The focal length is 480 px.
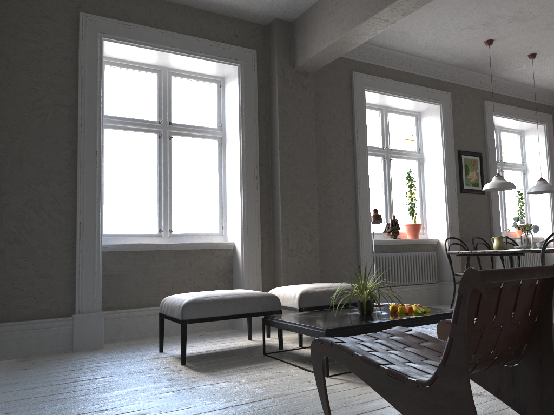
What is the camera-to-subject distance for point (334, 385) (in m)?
2.79

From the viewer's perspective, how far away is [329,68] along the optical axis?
5750 millimetres

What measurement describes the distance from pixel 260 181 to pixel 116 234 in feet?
5.06

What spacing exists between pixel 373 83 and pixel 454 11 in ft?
4.24

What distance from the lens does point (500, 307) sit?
1.68m

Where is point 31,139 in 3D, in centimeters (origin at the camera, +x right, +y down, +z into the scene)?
(-223, -57, 401)

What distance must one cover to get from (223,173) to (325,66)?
1796 mm

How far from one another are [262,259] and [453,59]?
12.5ft

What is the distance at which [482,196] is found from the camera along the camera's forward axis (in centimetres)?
702

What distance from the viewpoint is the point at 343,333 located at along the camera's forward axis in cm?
305

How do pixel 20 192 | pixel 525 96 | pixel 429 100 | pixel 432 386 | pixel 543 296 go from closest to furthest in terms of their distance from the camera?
pixel 432 386 < pixel 543 296 < pixel 20 192 < pixel 429 100 < pixel 525 96

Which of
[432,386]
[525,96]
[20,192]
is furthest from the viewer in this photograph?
[525,96]

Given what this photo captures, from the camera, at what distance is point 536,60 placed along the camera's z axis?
21.6 feet

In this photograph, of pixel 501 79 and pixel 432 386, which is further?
pixel 501 79

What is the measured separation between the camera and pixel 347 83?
19.3ft

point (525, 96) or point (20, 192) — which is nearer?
point (20, 192)

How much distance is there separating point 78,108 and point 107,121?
509 mm

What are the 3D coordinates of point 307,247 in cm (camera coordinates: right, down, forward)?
(10, 43, 511)

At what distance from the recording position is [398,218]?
11473 millimetres

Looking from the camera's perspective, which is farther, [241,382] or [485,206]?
[485,206]

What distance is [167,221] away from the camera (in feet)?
16.2

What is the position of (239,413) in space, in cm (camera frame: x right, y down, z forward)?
(-28, 101, 234)

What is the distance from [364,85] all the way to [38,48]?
360 cm
